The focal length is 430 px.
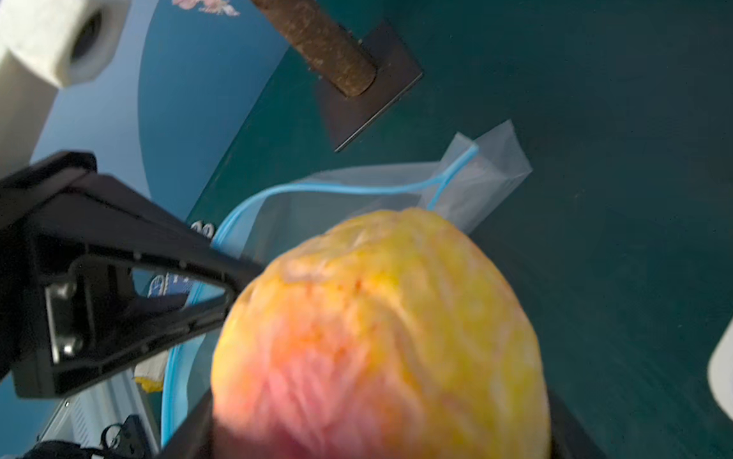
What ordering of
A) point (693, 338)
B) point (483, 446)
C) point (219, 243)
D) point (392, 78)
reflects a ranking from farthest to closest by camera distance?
point (392, 78) > point (693, 338) > point (219, 243) > point (483, 446)

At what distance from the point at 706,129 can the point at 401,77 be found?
31.8 cm

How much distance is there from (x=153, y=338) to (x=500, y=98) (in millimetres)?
375

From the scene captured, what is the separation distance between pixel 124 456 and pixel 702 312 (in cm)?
32.5

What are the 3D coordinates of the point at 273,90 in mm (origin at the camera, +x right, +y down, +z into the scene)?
(-162, -229, 724)

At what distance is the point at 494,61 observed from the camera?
447 millimetres

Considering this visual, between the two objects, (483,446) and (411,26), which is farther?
(411,26)

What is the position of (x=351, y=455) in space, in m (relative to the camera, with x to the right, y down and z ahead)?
(-0.002, 0.032, 0.071)

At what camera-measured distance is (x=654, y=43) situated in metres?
0.35

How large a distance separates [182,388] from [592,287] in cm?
28.0

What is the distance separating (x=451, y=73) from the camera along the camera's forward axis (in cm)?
47.9

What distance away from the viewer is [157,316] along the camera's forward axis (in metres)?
0.17

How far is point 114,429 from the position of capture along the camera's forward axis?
637 millimetres

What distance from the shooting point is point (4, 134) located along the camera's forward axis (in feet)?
0.45

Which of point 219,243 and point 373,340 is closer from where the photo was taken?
point 373,340

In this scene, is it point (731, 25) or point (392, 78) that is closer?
point (731, 25)

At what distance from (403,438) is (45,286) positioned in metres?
0.13

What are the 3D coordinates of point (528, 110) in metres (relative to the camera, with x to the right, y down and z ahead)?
(0.156, -0.107, 0.403)

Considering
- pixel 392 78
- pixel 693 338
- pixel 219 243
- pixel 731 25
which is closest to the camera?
pixel 219 243

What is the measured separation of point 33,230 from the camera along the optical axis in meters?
0.14

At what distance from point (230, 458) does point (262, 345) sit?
0.02 meters

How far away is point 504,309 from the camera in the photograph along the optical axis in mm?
82

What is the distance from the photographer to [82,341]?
0.16 m
